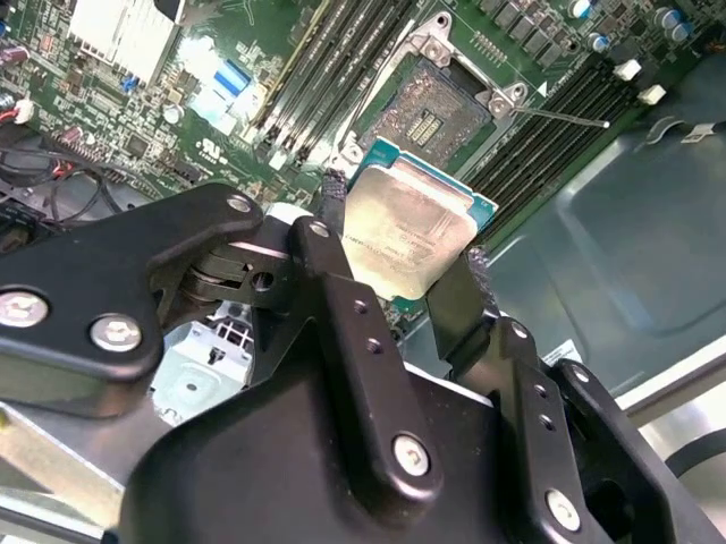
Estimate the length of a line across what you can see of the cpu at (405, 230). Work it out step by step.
True span ≈ 4.2 cm
Edge pixels: (346, 194), (454, 260)
Span in the image = √((454 − 346)² + (260 − 194)²) = 127 px
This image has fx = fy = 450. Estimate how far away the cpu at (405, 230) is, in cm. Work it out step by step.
Depth = focal length × true span ÷ span in the image = 450 × 4.2 ÷ 127 = 14.9 cm
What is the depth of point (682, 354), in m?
0.153
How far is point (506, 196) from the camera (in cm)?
27.7
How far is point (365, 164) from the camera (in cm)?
13.5
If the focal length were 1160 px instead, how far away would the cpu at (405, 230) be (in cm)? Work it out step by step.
Depth = focal length × true span ÷ span in the image = 1160 × 4.2 ÷ 127 = 38.4 cm
